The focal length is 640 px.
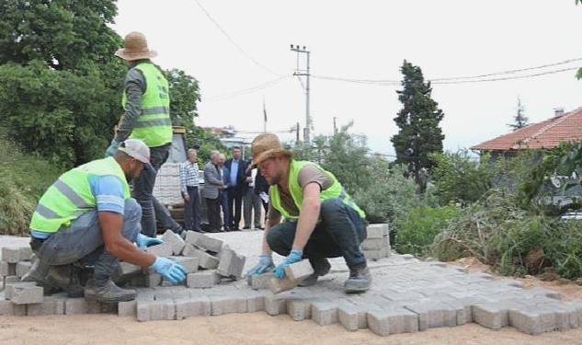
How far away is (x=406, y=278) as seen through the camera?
4828mm

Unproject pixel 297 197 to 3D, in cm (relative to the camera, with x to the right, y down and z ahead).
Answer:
(4, 16, 421)

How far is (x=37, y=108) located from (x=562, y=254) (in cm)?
1555

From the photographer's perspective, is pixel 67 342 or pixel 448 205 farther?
pixel 448 205

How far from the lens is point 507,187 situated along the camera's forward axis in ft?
23.2

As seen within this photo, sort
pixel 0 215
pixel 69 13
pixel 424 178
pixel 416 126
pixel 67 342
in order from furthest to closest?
pixel 416 126 → pixel 69 13 → pixel 424 178 → pixel 0 215 → pixel 67 342

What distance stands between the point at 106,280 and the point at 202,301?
601 mm

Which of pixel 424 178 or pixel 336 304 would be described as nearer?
pixel 336 304

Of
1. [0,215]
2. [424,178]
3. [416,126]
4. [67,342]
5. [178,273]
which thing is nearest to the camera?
[67,342]

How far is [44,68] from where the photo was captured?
18.0 metres

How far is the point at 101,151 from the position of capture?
18719 millimetres

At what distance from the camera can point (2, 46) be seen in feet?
61.9

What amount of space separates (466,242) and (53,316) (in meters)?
3.89

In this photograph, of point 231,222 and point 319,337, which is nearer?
point 319,337

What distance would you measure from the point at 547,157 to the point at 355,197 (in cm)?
536

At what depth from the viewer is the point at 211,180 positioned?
35.5ft

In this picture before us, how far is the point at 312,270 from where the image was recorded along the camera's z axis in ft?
12.8

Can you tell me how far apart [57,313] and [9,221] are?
22.9ft

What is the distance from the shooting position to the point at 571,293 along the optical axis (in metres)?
4.47

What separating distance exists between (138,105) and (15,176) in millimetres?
9099

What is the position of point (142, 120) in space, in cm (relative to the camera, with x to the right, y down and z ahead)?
(-112, -40, 486)

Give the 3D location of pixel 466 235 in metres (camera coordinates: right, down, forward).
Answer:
(1.72, 0.61, 6.29)

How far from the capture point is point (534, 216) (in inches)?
223
